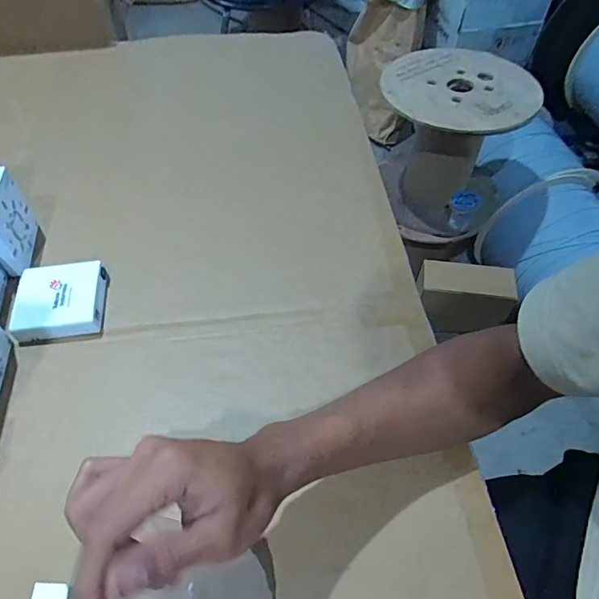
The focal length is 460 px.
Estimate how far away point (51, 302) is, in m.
0.49
